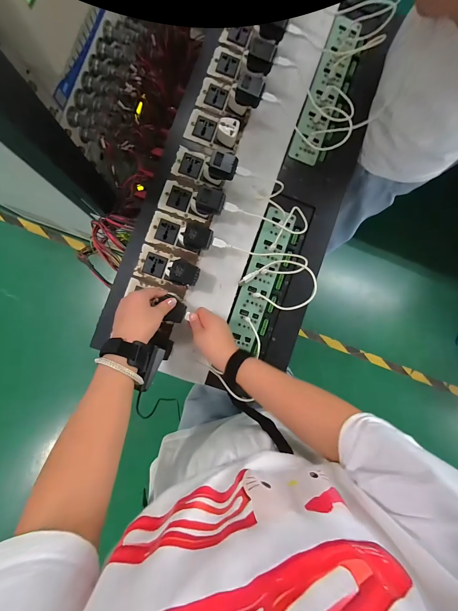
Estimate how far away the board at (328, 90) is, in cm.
53.8
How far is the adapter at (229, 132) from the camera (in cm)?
50.2
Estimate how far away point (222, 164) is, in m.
0.458
